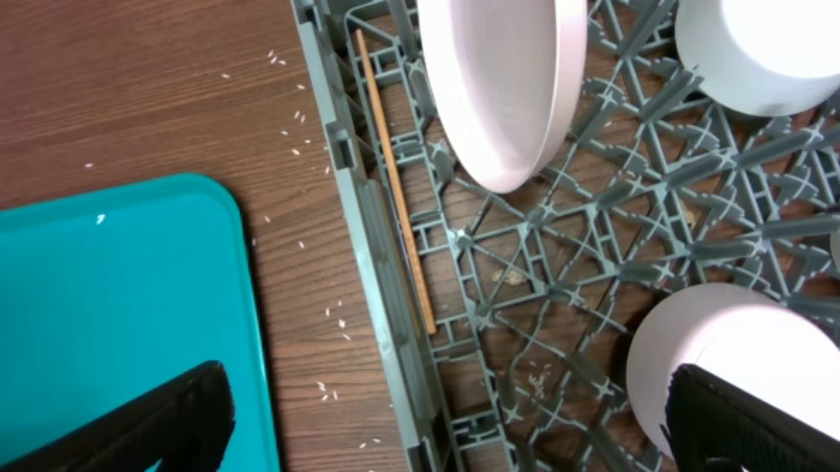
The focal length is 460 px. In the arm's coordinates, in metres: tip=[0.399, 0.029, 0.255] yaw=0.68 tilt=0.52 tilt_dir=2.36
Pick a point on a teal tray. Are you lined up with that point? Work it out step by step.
Teal tray: at (127, 293)
Going straight down, the gripper lands at: (468, 299)
Error right in the picture ~ -0.281 m
Error up in the picture ~ -0.002 m
Picture right, in the arm's axes = (cos(yaw), sin(yaw)) = (cos(0.68), sin(0.68)) = (0.778, 0.629)
Picture up, in the arm's axes = (-sin(yaw), cos(yaw)) = (-0.629, 0.778)
Move = error right * picture right + error up * picture up = -0.281 * (0.778, 0.629) + (-0.002) * (-0.629, 0.778) = (-0.217, -0.178) m
New position = tip + move = (0.399, 0.029) + (-0.217, -0.178) = (0.182, -0.149) m
Length of the move = sqrt((-0.217)**2 + (-0.178)**2) = 0.281 m
Lined up (within 0.02 m)? 0.281 >= 0.02, so no
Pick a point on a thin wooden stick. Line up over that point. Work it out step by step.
Thin wooden stick: at (362, 45)
Going straight down, the gripper lands at: (468, 299)
Error right in the picture ~ -0.085 m
Error up in the picture ~ 0.194 m
Picture right, in the arm's axes = (cos(yaw), sin(yaw)) = (cos(0.68), sin(0.68)) = (0.778, 0.629)
Picture up, in the arm's axes = (-sin(yaw), cos(yaw)) = (-0.629, 0.778)
Move = error right * picture right + error up * picture up = -0.085 * (0.778, 0.629) + 0.194 * (-0.629, 0.778) = (-0.188, 0.097) m
New position = tip + move = (0.399, 0.029) + (-0.188, 0.097) = (0.211, 0.126) m
Length of the move = sqrt((-0.188)**2 + 0.097**2) = 0.212 m
Lined up before the move (within 0.02 m)? 0.212 >= 0.02, so no
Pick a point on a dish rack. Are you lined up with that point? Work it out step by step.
Dish rack: at (688, 194)
Going straight down, the gripper lands at: (468, 299)
Error right in the picture ~ 0.159 m
Error up in the picture ~ 0.077 m
Picture right, in the arm's axes = (cos(yaw), sin(yaw)) = (cos(0.68), sin(0.68)) = (0.778, 0.629)
Picture up, in the arm's axes = (-sin(yaw), cos(yaw)) = (-0.629, 0.778)
Move = error right * picture right + error up * picture up = 0.159 * (0.778, 0.629) + 0.077 * (-0.629, 0.778) = (0.075, 0.160) m
New position = tip + move = (0.399, 0.029) + (0.075, 0.160) = (0.474, 0.189) m
Length of the move = sqrt(0.075**2 + 0.160**2) = 0.177 m
Lined up (within 0.02 m)? 0.177 >= 0.02, so no
